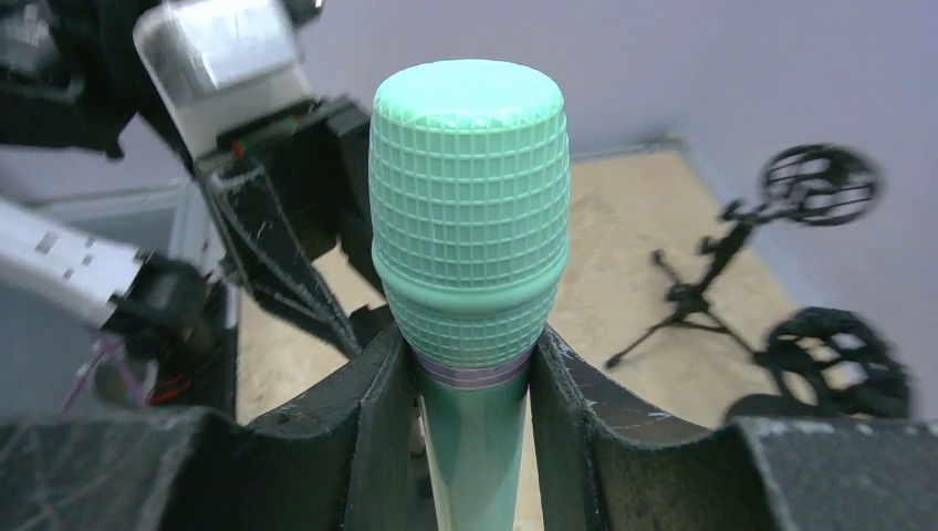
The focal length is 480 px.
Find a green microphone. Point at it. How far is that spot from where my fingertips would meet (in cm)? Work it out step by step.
Where the fingertips would meet: at (471, 357), depth ≈ 14.8 cm
Green microphone: at (470, 144), depth ≈ 8.0 cm
Ahead = object depth - fingertip depth = 8.0 - 14.8 = -6.8 cm
Right of the fingertips ≈ 0.1 cm
Down from the fingertips ≈ -4.7 cm
Straight-line distance = √(ahead² + right² + down²) = √((-6.8)² + 0.1² + (-4.7)²) = 8.3 cm
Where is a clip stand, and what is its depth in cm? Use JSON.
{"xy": [822, 187], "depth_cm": 46.0}
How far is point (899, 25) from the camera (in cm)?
48.9
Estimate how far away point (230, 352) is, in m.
0.55
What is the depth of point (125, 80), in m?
0.24
